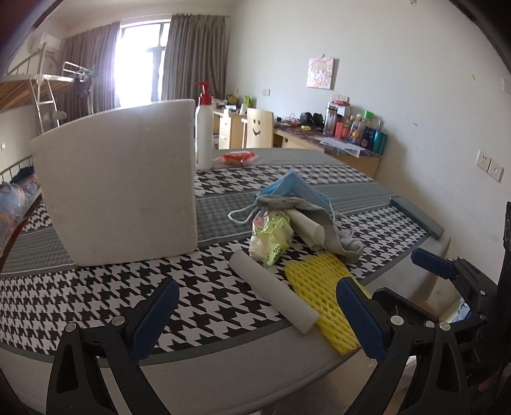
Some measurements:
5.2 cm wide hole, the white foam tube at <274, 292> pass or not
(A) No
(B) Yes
B
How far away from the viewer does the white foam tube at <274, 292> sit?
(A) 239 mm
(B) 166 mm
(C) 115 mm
B
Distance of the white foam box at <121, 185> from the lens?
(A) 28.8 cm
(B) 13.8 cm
B
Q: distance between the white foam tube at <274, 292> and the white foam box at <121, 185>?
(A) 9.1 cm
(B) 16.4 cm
B
